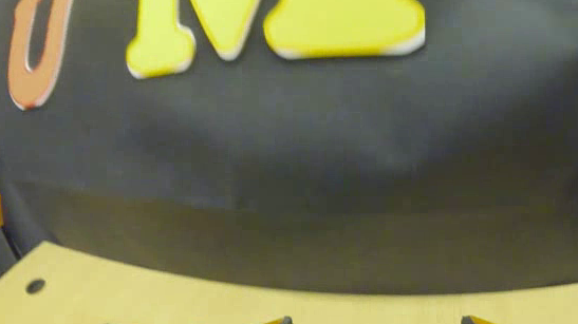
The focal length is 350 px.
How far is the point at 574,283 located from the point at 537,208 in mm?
210

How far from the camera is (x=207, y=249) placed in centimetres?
43.0

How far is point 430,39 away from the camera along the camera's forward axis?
0.828ft

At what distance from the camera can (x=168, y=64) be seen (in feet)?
1.130

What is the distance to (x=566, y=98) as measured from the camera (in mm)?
220

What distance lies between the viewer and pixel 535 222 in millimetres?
286

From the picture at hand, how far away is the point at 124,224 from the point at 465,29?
1.665 ft

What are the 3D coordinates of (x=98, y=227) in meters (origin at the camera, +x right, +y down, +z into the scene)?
(-0.327, 0.113, 0.493)

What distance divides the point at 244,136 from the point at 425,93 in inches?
7.01

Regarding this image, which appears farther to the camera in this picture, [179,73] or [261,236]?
[261,236]

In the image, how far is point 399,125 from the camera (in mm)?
284

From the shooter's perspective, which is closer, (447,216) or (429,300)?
(447,216)

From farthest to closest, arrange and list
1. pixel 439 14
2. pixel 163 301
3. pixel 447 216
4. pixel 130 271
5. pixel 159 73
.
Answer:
1. pixel 130 271
2. pixel 163 301
3. pixel 159 73
4. pixel 447 216
5. pixel 439 14

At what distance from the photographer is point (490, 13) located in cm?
22.5

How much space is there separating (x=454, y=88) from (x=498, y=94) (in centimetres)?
3.9

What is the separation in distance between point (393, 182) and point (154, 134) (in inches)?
10.70

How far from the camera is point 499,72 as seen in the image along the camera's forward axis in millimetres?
237

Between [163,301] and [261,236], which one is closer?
[261,236]

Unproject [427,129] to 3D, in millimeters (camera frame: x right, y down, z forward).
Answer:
(119, -34, 276)

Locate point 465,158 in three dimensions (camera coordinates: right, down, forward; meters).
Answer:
(0.157, -0.005, 0.275)

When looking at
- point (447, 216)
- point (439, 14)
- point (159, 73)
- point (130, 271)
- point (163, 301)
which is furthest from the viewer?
point (130, 271)

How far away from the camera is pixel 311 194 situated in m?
0.339

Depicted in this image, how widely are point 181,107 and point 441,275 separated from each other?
376 mm
